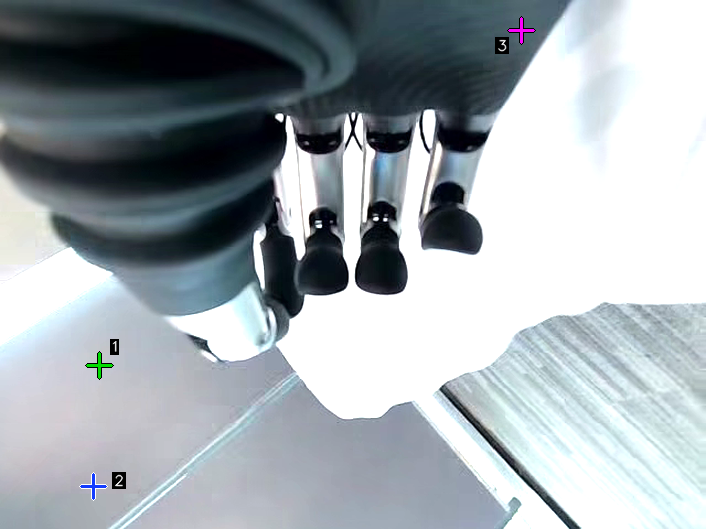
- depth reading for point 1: 1085mm
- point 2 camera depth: 968mm
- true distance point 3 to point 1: 1314mm
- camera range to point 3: 67mm
